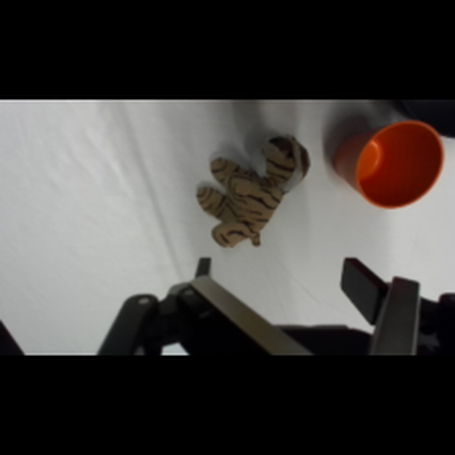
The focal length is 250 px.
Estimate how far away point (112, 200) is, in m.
0.323
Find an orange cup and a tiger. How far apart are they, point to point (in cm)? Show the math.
Orange cup: at (395, 167), depth ≈ 27.7 cm
Tiger: at (250, 202), depth ≈ 25.5 cm
Difference in the image plane ≈ 17.0 cm
Depth difference = 27.7 - 25.5 = 2.2 cm
Total distance = sqrt(difference in the image plane^2 + depth difference^2) = sqrt(17.0^2 + 2.2^2) = 17.1 cm
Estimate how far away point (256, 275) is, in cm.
36.0
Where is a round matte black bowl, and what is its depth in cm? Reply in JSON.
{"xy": [439, 114], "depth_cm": 27.6}
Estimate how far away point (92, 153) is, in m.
0.303
